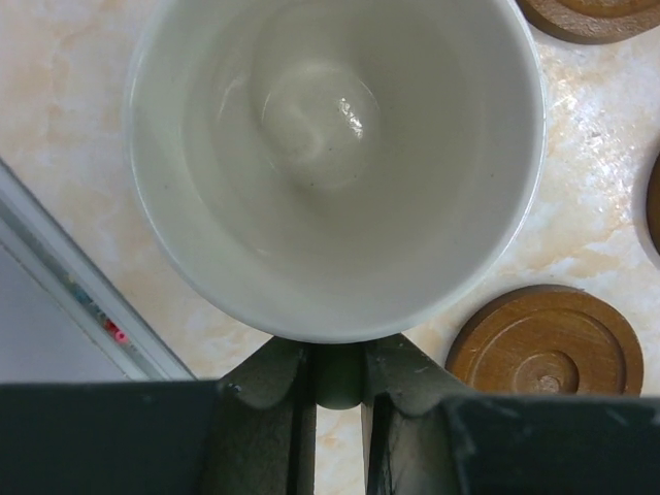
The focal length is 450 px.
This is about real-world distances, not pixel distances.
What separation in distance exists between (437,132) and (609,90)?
166mm

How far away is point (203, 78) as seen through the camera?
3.77 inches

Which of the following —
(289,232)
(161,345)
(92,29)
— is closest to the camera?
(289,232)

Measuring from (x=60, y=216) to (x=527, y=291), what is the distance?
24.6 cm

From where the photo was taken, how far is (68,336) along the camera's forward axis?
24.2 centimetres

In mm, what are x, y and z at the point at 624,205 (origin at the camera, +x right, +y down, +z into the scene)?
(156, -22, 231)

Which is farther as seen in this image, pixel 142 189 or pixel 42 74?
pixel 42 74

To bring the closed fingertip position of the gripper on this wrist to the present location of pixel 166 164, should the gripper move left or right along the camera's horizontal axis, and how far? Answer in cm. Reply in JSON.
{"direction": "left", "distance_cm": 3.6}

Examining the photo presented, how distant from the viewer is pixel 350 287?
0.337ft

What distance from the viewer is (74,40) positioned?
0.696 feet

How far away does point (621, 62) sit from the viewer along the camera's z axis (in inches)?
8.51

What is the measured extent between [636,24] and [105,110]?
25.7 centimetres

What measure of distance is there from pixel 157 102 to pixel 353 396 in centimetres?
8.1

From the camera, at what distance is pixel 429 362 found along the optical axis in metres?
0.089

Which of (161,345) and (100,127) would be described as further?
(161,345)

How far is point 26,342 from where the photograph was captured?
0.239m

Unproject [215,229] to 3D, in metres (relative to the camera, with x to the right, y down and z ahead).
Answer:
(-0.025, -0.004, 0.099)

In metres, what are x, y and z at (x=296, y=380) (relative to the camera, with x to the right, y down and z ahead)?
(-0.006, 0.024, 0.080)

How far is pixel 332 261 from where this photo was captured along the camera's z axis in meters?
0.111

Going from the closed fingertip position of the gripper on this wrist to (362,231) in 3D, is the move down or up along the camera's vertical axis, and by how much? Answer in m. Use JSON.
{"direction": "up", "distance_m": 0.024}

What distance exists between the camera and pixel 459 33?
9.1 cm

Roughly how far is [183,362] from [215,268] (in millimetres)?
174

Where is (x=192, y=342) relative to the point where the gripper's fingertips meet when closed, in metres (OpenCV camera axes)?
(-0.079, 0.033, 0.094)

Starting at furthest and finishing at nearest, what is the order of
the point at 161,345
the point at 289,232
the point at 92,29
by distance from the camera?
1. the point at 161,345
2. the point at 92,29
3. the point at 289,232

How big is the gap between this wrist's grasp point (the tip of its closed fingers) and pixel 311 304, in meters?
0.051

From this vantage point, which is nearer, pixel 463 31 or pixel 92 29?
pixel 463 31

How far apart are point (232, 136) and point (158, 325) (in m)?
0.159
